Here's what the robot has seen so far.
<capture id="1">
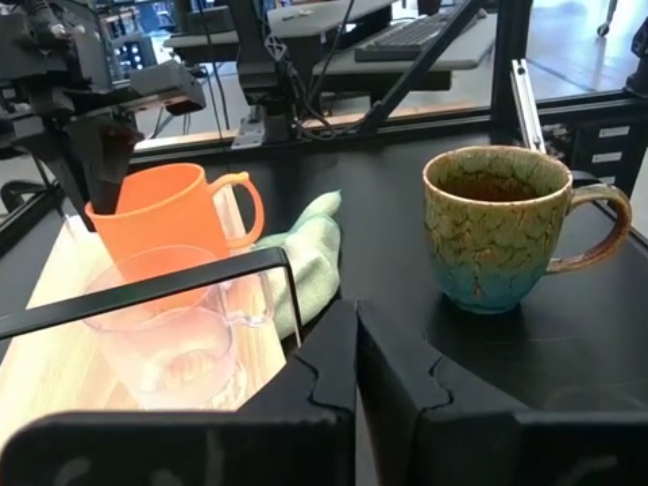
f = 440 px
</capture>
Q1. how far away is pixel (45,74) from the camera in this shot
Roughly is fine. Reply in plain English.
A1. The z-distance from the camera to pixel (45,74) is 269 millimetres.

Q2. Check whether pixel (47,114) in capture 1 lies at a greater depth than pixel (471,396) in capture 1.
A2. Yes

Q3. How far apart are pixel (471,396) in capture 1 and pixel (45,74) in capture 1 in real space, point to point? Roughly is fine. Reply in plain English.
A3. Straight-line distance, pixel (471,396) in capture 1 to pixel (45,74) in capture 1: 312 millimetres.

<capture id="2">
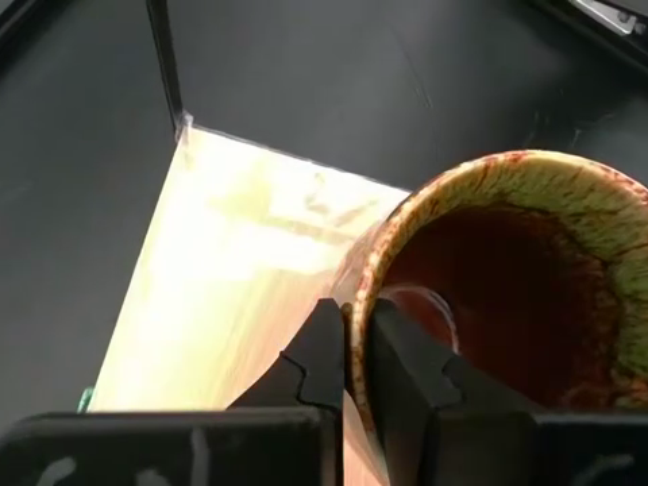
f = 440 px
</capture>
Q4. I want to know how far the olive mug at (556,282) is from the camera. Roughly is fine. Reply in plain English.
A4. From the viewpoint of this photo, the olive mug at (556,282) is 143 millimetres away.

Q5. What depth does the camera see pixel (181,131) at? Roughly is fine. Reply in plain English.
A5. The distance from the camera to pixel (181,131) is 257 millimetres.

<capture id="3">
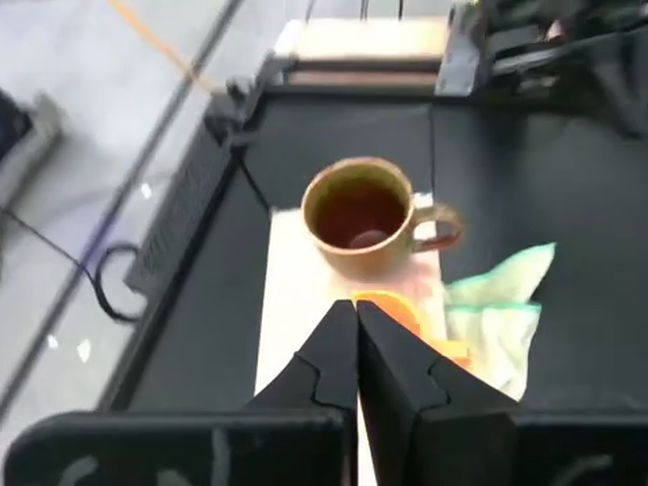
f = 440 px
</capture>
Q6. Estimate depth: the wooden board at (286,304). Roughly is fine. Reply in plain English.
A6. The camera is separated from the wooden board at (286,304) by 491 millimetres.

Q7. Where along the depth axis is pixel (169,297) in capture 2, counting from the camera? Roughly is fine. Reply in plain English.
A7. Pixel (169,297) in capture 2 appears at a camera distance of 196 millimetres.

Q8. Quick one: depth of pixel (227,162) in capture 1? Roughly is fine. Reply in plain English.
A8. The distance between the lens and pixel (227,162) in capture 1 is 736 millimetres.

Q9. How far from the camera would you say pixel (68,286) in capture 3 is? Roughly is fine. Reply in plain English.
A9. Looking through the camera, pixel (68,286) in capture 3 is about 1825 millimetres away.

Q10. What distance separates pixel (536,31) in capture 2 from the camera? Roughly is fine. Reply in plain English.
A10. Pixel (536,31) in capture 2 has a depth from the camera of 328 millimetres.

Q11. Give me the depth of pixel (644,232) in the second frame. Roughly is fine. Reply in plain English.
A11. The distance between the lens and pixel (644,232) in the second frame is 113 millimetres.

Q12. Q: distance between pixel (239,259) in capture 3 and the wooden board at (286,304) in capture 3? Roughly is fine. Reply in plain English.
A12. distance from pixel (239,259) in capture 3 to the wooden board at (286,304) in capture 3 is roughly 130 millimetres

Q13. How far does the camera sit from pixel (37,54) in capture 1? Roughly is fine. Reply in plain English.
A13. Looking through the camera, pixel (37,54) in capture 1 is about 256 millimetres away.

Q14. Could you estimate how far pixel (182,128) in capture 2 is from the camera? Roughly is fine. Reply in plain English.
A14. In camera coordinates, pixel (182,128) in capture 2 has a depth of 258 millimetres.

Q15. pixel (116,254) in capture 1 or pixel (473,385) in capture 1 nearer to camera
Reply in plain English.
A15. Between pixel (116,254) in capture 1 and pixel (473,385) in capture 1, the one more in the foreground is pixel (473,385) in capture 1.

